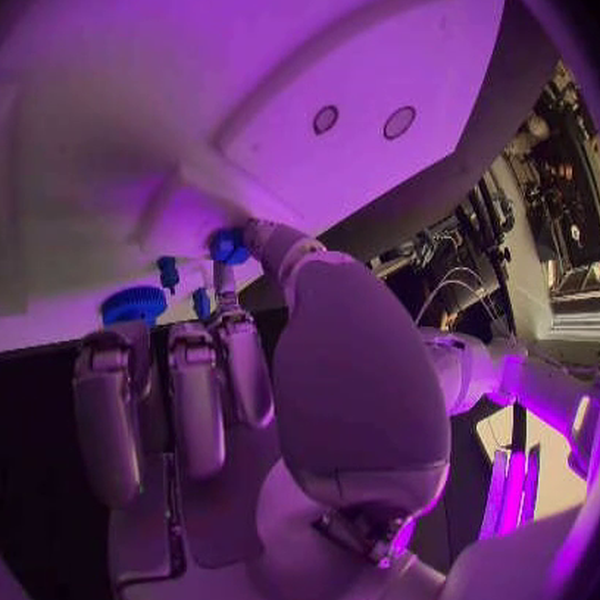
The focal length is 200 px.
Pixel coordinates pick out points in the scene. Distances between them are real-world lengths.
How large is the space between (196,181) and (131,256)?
65 millimetres

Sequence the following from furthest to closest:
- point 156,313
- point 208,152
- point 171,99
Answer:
point 156,313, point 208,152, point 171,99

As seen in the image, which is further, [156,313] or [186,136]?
[156,313]

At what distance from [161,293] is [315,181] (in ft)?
0.476

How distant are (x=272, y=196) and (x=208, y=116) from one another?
2.23 inches

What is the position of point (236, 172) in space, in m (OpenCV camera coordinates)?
(-0.030, -0.049, 0.084)

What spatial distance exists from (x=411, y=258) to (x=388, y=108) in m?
1.462

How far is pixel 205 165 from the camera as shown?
2.84 inches

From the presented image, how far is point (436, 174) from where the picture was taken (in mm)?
188

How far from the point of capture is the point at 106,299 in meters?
0.107

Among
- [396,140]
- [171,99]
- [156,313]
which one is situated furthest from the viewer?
[156,313]

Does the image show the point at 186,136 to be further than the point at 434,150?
No

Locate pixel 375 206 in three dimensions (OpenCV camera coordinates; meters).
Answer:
(0.087, -0.084, 0.208)

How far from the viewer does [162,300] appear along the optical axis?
14.5cm

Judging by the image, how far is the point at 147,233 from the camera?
0.079m

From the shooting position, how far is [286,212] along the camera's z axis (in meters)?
0.133

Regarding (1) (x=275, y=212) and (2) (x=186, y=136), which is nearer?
(2) (x=186, y=136)

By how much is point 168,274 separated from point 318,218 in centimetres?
12.4

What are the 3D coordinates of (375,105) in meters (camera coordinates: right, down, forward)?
(0.038, -0.074, 0.074)

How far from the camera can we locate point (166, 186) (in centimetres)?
6.8

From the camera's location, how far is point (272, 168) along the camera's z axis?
0.088m

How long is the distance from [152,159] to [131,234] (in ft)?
0.140

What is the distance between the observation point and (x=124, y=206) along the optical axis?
6.3 cm
